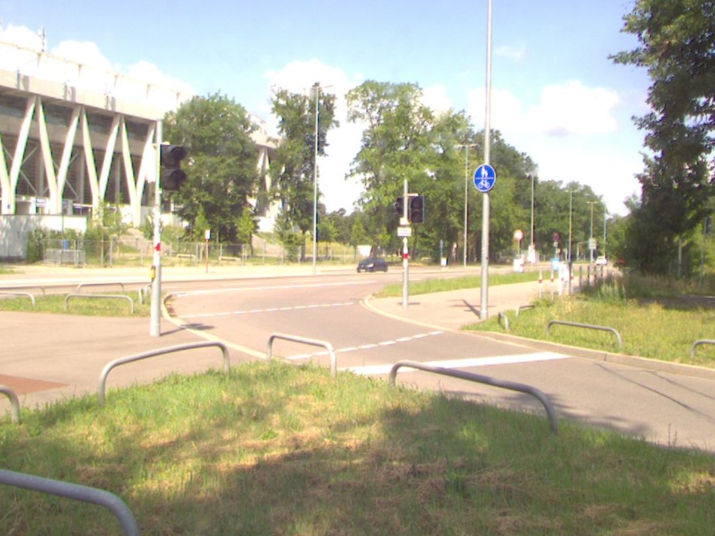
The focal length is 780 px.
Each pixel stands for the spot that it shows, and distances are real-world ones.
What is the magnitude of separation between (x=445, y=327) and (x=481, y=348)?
138 inches

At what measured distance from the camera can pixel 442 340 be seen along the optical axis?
14168mm

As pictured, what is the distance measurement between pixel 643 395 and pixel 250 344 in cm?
599

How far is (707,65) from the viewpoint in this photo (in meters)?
18.7

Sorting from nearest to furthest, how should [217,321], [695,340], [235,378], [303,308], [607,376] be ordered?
[235,378], [607,376], [695,340], [217,321], [303,308]

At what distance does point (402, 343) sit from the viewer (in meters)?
13.5

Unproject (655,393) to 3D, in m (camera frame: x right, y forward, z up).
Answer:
(3.31, 8.99, -1.34)

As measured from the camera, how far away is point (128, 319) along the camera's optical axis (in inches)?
624

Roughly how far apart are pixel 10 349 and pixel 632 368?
28.7 feet

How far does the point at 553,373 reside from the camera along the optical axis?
1047 centimetres

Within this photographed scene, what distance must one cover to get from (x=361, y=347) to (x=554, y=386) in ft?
13.5

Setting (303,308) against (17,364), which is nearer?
(17,364)

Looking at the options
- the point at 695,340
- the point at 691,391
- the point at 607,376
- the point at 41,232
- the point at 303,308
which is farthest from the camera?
the point at 41,232

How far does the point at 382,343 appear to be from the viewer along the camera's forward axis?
1337cm

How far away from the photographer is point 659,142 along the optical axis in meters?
18.5

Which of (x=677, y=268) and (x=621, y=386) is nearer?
(x=621, y=386)

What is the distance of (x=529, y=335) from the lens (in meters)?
14.5

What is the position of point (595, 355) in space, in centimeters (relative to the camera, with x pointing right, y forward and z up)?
(362, 1222, -127)

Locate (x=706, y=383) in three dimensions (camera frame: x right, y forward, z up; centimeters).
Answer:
(435, 1010, -139)

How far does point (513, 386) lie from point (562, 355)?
12.2 ft

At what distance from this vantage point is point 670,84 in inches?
703

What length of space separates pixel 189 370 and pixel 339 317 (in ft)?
31.9

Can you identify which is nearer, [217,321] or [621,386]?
[621,386]
